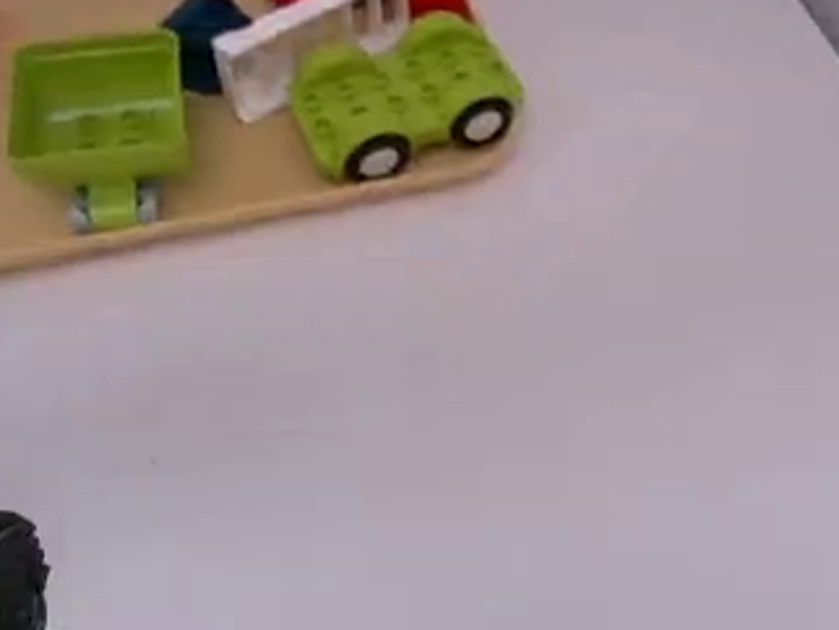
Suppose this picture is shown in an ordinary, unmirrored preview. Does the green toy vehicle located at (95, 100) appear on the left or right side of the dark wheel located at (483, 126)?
left
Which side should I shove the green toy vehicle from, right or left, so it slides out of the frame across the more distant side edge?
left
